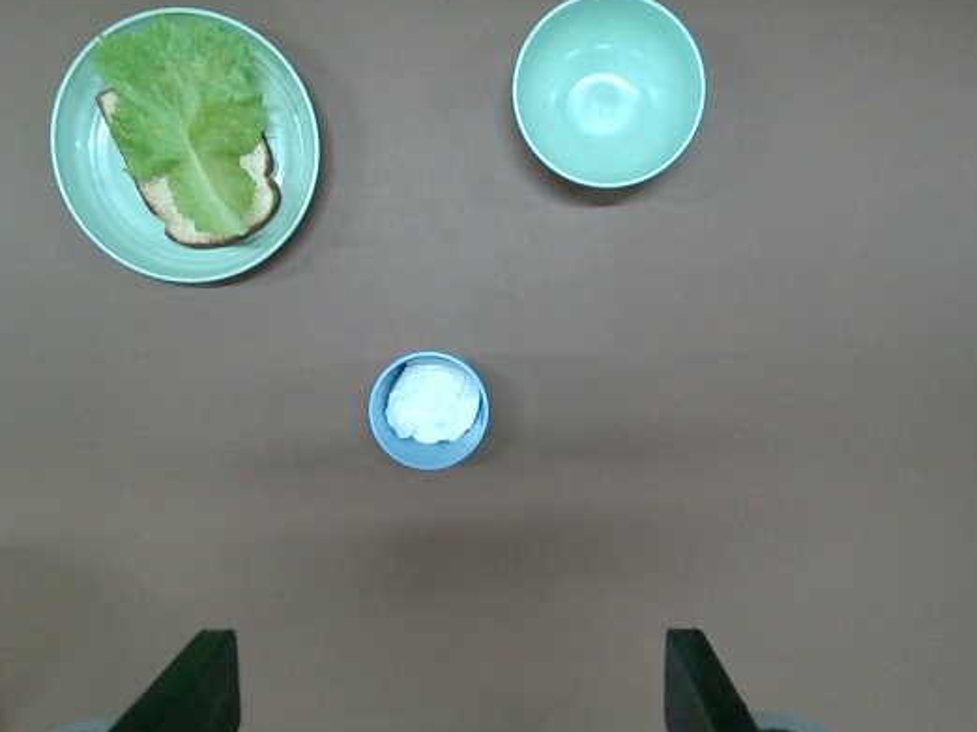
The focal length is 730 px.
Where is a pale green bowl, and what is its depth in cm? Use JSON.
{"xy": [609, 87], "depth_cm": 54.0}
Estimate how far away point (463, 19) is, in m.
0.546
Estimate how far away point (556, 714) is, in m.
0.607
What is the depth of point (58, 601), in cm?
59.3
